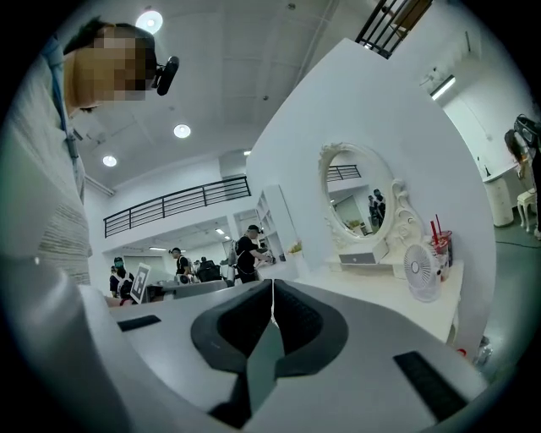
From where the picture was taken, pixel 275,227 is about 67.6 inches away.
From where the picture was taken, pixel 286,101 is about 42.5 inches away.
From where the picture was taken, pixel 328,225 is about 38.1 inches away.
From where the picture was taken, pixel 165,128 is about 121.7 inches away.
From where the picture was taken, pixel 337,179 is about 32.6 inches away.
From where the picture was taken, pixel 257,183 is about 119.0 inches away.
